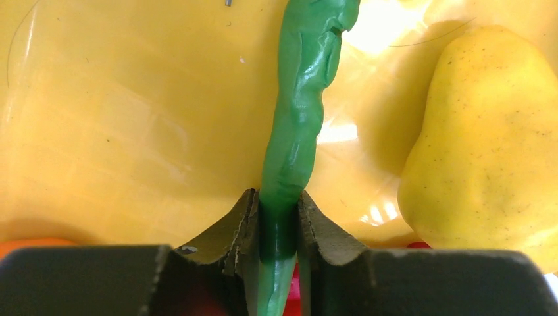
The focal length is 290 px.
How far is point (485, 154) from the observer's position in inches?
3.76

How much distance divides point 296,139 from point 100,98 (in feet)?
0.283

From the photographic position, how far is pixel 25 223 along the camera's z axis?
0.153 m

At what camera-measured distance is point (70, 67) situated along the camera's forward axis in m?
0.113

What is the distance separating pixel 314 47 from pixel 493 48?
0.063 metres

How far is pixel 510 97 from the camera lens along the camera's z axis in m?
0.094

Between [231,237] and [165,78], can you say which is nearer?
[231,237]

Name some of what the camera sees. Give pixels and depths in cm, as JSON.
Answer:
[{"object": "long green pepper", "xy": [303, 99], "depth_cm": 10.6}, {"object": "yellow lemon", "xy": [487, 145], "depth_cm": 9.5}]

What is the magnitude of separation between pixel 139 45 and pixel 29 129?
66 millimetres

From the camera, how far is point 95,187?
0.145 meters

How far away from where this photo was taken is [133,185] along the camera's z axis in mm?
146

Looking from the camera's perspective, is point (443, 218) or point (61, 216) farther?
point (61, 216)

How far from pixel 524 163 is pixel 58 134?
0.186 metres

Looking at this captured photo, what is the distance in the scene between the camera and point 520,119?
92 mm

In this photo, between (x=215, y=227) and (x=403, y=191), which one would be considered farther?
(x=403, y=191)

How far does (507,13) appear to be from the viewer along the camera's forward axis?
111 mm

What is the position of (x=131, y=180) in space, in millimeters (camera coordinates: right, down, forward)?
(-76, 9, 144)

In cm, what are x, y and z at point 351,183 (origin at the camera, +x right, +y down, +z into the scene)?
(3.7, 1.1, 15.0)
